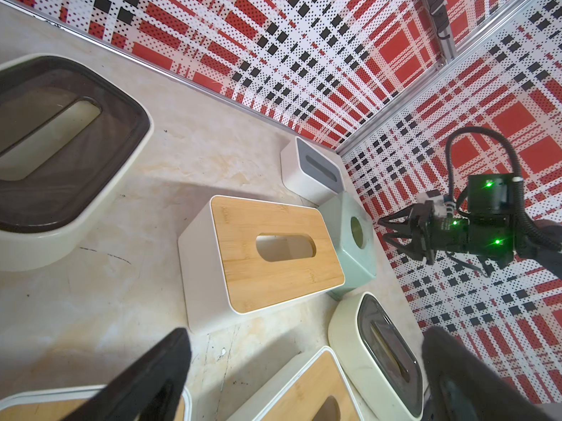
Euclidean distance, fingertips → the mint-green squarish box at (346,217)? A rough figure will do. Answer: 403 millimetres.
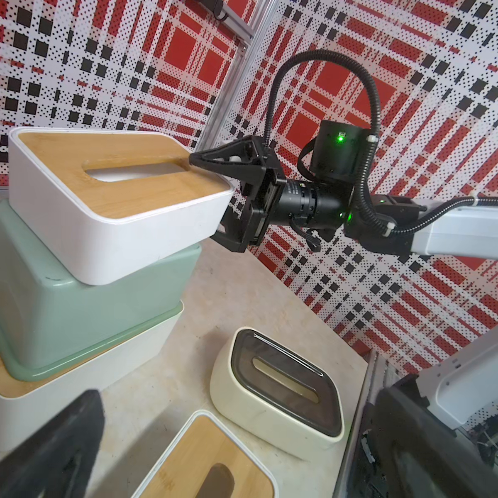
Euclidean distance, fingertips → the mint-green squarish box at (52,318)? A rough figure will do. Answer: 186 millimetres.
